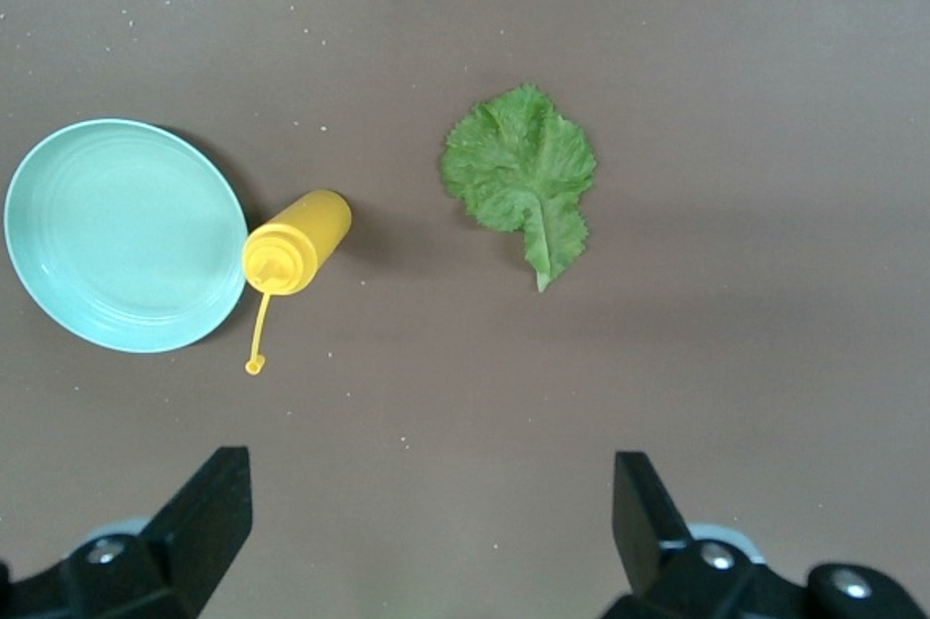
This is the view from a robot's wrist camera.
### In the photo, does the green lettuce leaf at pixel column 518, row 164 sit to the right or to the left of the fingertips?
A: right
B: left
A: right

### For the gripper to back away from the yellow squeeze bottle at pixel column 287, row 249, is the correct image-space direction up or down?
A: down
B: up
A: down

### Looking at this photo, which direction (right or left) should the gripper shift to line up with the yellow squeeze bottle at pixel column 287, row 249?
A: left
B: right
A: left

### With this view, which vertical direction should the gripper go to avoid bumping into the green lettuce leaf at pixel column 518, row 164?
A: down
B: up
A: down

